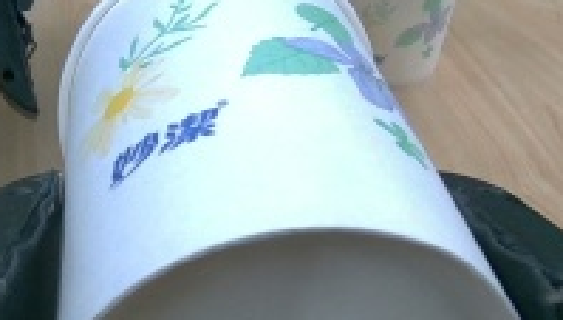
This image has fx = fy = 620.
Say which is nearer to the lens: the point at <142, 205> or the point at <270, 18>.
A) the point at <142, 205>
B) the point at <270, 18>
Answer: A
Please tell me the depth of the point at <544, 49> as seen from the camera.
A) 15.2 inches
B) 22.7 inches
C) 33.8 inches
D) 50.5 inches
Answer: A
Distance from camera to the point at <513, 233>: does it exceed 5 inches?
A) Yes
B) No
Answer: B
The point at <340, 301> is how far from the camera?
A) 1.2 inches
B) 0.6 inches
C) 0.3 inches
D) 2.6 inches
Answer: D
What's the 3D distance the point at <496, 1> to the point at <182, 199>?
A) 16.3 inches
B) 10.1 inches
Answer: A
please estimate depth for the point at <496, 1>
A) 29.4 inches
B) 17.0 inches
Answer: B
